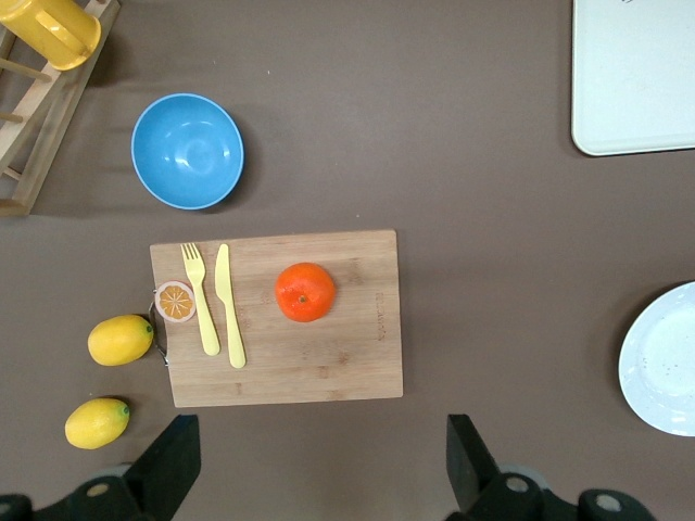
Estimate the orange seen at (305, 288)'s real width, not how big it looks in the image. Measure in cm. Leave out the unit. 7.1
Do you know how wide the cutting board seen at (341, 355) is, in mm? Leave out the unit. 324
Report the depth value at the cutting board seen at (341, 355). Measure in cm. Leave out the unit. 58.5
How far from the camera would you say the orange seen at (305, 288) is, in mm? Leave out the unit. 512
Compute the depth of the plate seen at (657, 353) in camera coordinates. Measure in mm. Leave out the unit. 581
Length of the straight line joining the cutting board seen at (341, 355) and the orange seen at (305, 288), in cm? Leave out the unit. 12.9
